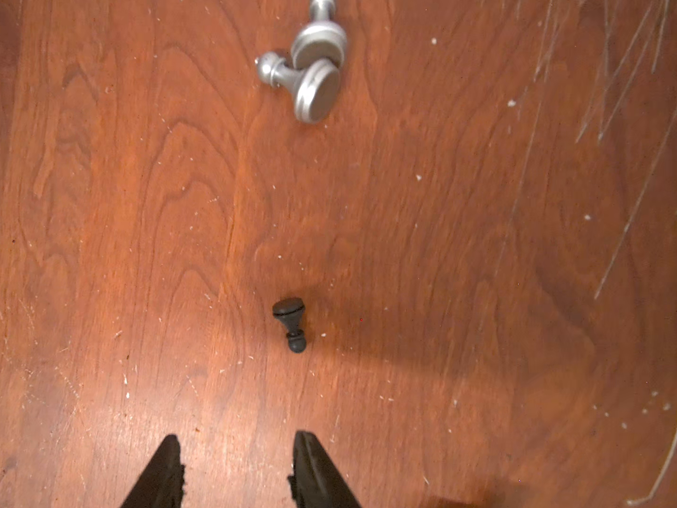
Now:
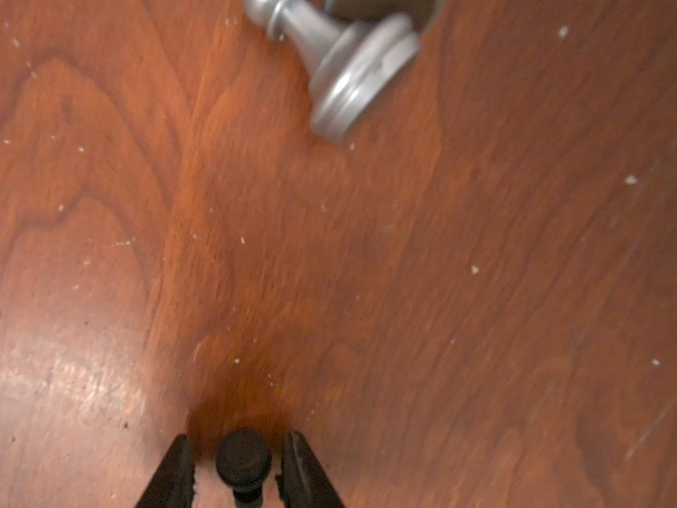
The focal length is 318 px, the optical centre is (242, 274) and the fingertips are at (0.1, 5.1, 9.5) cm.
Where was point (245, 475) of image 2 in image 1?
[290, 315]
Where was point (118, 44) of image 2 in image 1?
[205, 109]
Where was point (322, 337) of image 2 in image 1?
[328, 234]
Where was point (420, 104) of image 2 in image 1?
[359, 96]
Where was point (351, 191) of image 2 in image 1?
[330, 149]
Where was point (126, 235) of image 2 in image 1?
[214, 196]
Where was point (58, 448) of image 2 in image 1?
[184, 324]
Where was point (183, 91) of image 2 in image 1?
[236, 122]
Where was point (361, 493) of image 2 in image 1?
[377, 342]
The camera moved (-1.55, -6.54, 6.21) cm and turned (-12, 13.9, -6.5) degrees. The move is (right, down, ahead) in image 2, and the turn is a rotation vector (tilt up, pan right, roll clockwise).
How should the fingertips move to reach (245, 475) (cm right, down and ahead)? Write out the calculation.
Match in image 1: (290, 315)
Lens distortion: small
Corrected for the turn = (290, 315) rotated by (12, -13.9, 6.5) degrees = (211, 249)
Disparity in y = 249 − 475 = -226 px
Pixels from centre = 249 − 274 = -25 px
Depth = (focal length × move down − pixels from centre × move ahead) / disparity = (318 × (-6.54) − (-25) × 6.21) / (-226) = (-2079.72 − (-155.25)) / (-226) = -1924.47 / (-226) = 8.5 cm
Right of the camera ≈ 0.1 cm
Down from the camera ≈ 5.0 cm
Offset = (right, down, depth) − fingertips = (0.1, 5.0, 8.5) − (0.1, 5.1, 9.5) = (0.0, -0.1, -1.0) cm
Would the fingertips close on that exact spot? yes
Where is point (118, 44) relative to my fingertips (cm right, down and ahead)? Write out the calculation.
Match in image 1: (205, 109)
Lens distortion: small, but non-square pixels can throw off triangulation
Depth ≈ 7.7 cm
Right of the camera ≈ -3.0 cm
Down from the camera ≈ -5.2 cm
Offset = (right, down, depth) − fingertips = (-3.0, -5.2, 7.7) − (0.1, 5.1, 9.5) = (-3.1, -10.3, -1.8) cm
Would the fingertips close on that exact spot? no
